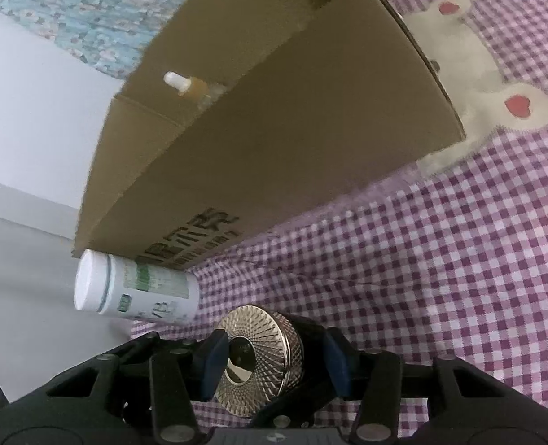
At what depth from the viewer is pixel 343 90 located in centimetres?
12.9

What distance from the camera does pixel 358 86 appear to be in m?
0.13

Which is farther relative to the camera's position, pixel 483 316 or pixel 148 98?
pixel 148 98

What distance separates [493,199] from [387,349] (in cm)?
9.2

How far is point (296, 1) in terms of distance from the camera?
26.8 cm

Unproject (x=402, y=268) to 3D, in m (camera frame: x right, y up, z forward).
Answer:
(0.066, -0.023, 0.164)

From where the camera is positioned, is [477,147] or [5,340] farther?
[5,340]

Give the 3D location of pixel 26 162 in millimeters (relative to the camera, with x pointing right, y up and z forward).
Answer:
(-652, 177, 706)

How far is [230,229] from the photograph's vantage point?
0.787ft

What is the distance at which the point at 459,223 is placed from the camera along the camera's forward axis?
0.15 m

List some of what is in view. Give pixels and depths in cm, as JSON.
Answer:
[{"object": "white bottle", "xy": [134, 287], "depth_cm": 24.1}, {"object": "purple checked cloth", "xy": [480, 264], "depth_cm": 13.4}]

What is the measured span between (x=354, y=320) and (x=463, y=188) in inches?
3.62

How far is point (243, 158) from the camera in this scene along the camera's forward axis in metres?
0.17

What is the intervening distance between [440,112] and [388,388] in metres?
0.13

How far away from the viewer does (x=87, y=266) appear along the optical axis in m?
0.23

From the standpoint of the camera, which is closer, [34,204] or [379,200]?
[379,200]

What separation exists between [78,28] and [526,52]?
3.850 ft

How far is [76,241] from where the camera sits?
0.27m
